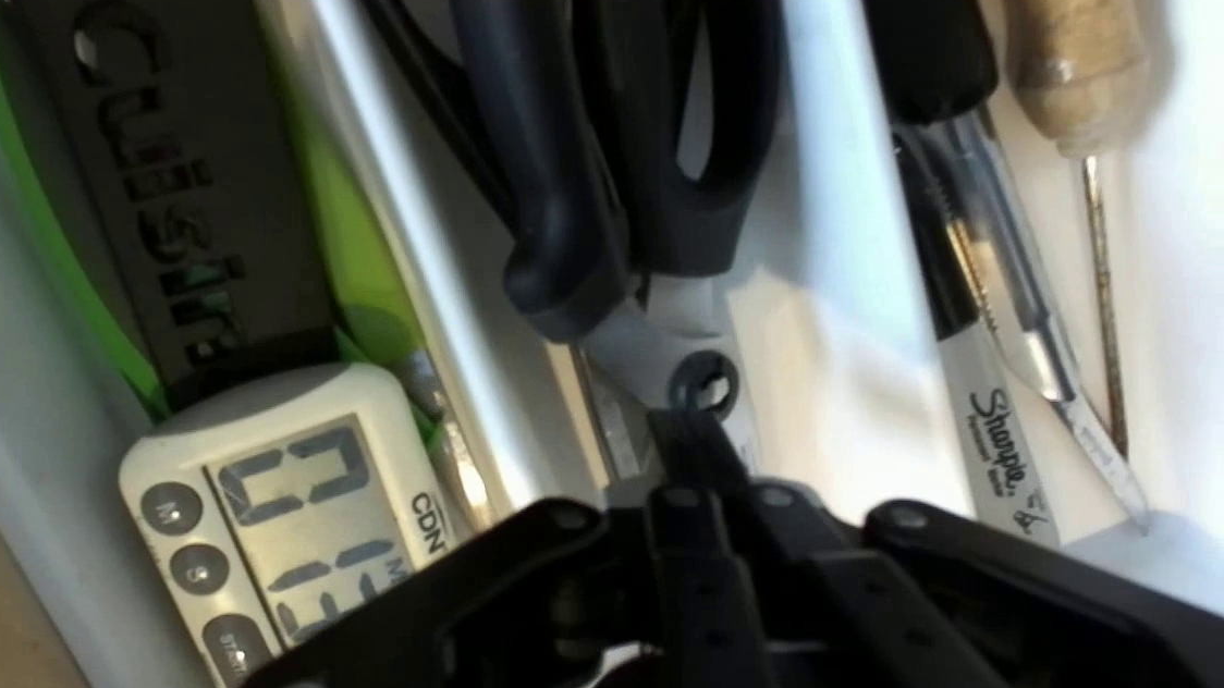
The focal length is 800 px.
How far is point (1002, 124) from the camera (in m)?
0.200
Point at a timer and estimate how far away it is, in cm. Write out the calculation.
Pixel: (288, 517)
Endpoints: (162, 576), (423, 449)
Size in pixels = sqrt((423 - 162)**2 + (576 - 449)**2) = 290 px
Real size ~ 6.2 cm
Distance from the camera = focal length * real size / size in pixels = 800 * 6.2 / 290 = 17.1 cm
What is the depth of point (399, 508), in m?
0.183
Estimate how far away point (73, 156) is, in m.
0.165
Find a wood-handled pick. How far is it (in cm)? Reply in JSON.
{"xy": [1077, 72], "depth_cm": 18.2}
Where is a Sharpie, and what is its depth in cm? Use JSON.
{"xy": [1001, 453], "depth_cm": 21.1}
